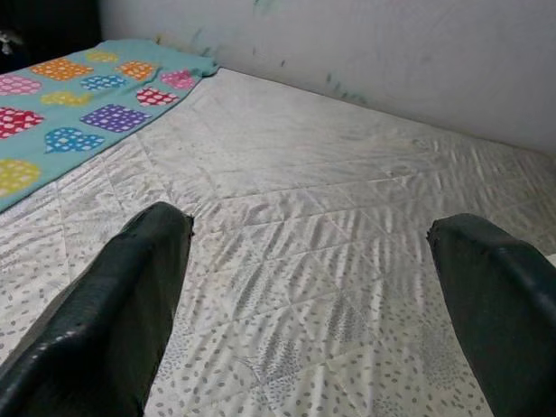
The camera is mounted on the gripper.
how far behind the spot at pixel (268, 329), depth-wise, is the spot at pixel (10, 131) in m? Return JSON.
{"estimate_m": 0.307}
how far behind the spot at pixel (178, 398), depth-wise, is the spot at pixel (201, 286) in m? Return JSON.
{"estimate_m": 0.138}
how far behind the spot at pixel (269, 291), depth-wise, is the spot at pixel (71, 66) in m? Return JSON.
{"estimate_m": 0.584}
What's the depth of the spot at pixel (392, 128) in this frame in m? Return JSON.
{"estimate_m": 1.233}
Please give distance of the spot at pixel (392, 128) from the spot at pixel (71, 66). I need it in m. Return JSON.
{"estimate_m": 1.055}
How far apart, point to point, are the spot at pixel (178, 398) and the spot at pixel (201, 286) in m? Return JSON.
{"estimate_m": 0.172}
